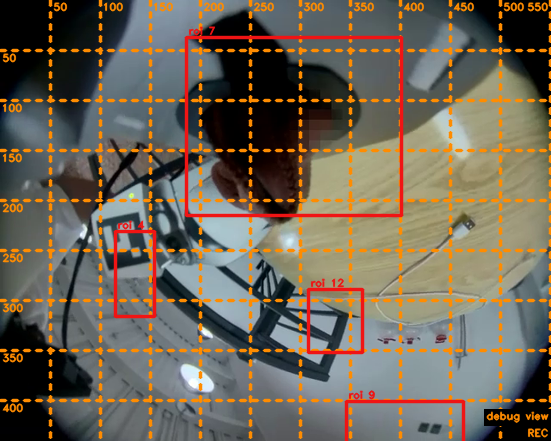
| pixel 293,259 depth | 0.257 m. |
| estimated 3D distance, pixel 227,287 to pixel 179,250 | 3.715 m. |
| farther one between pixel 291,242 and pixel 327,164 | Pixel 291,242. |
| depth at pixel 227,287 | 3.239 m. |
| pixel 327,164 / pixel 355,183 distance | 0.034 m. |
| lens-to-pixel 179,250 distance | 0.116 m. |
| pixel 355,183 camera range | 0.113 m. |
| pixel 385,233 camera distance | 0.125 m. |
